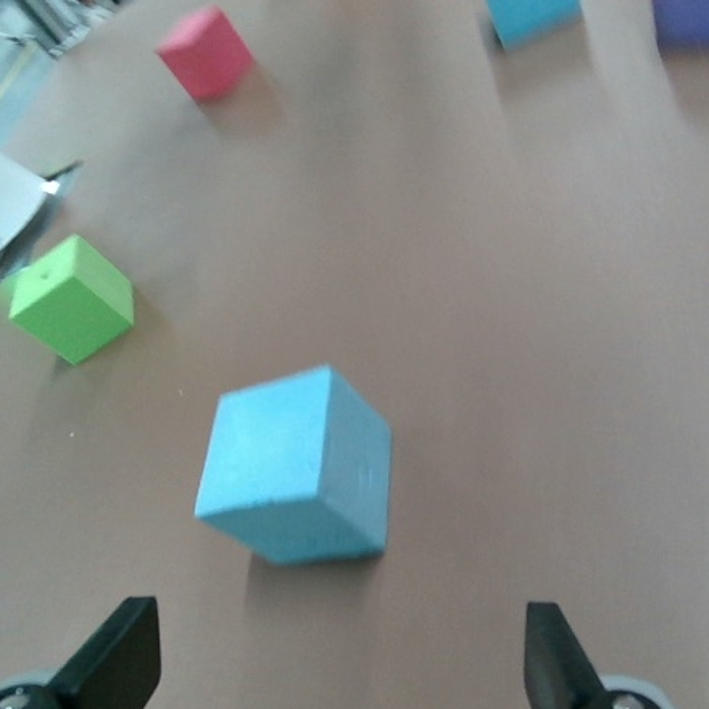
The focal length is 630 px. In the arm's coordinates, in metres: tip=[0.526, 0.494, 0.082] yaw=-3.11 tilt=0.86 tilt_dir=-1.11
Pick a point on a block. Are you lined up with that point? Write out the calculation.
Block: pixel (294, 485)
Going straight down, the gripper lands at: (469, 680)
Error right in the picture ~ -0.044 m
Error up in the picture ~ 0.064 m
Picture right, in the arm's axes = (cos(yaw), sin(yaw)) = (cos(-3.11), sin(-3.11)) = (-1.000, -0.032)
Picture up, in the arm's axes = (-sin(yaw), cos(yaw)) = (0.032, -1.000)
Move = error right * picture right + error up * picture up = -0.044 * (-1.000, -0.032) + 0.064 * (0.032, -1.000) = (0.046, -0.063) m
Goal = tip + move = (0.526, 0.494) + (0.046, -0.063) = (0.572, 0.431) m
Distance to move = sqrt(0.046**2 + (-0.063)**2) = 0.078 m
Lined up (within 0.02 m)? 0.078 >= 0.02, so no
